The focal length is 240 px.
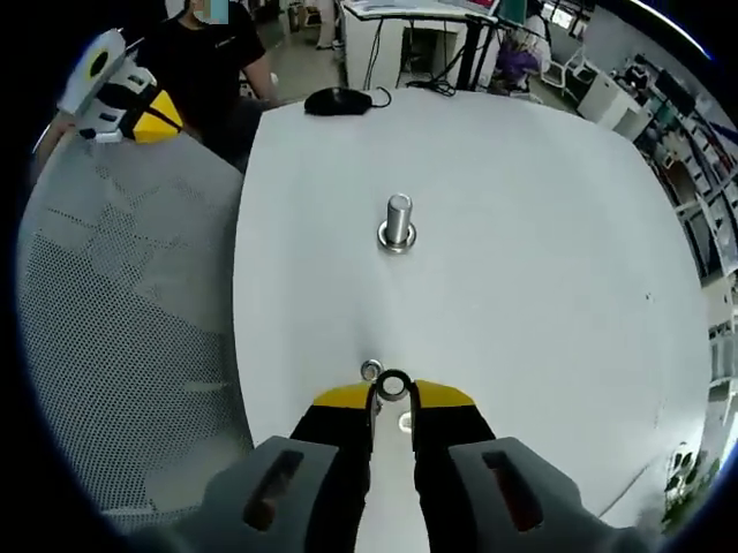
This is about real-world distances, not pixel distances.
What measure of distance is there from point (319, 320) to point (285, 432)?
11.4 cm

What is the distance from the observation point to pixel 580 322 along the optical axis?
0.215 metres

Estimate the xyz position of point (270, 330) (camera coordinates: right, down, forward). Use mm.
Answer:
(-109, 51, 207)

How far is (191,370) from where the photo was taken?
0.184m

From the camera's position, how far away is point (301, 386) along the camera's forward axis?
0.190 m

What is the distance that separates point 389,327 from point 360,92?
14.27 inches

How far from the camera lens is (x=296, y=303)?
0.216 m

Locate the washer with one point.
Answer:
(394,385)

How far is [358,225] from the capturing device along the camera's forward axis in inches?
9.71

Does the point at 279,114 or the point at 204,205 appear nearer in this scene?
the point at 204,205

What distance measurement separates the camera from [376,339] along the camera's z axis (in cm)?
20.8

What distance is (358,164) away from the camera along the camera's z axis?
0.278 meters

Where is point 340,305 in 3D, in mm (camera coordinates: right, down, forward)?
(-41, 27, 217)

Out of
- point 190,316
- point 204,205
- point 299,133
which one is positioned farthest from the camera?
point 299,133

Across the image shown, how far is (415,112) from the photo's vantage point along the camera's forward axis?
326 millimetres

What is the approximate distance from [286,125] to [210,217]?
0.641 feet

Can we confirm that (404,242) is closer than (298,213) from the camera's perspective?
Yes

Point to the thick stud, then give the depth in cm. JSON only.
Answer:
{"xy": [398, 221], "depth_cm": 19.1}

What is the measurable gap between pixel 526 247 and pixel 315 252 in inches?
9.12
